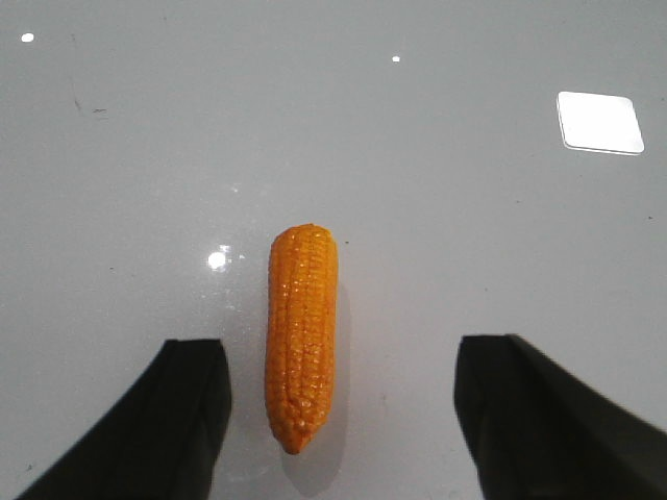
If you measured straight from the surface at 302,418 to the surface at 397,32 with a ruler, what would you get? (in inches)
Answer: about 15.2 inches
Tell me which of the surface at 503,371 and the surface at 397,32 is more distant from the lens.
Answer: the surface at 397,32
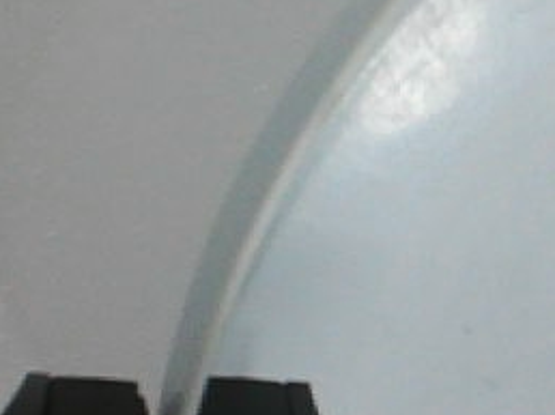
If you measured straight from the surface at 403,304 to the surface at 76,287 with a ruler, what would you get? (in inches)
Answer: about 4.0 inches
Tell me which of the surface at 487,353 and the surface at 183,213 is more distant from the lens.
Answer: the surface at 183,213
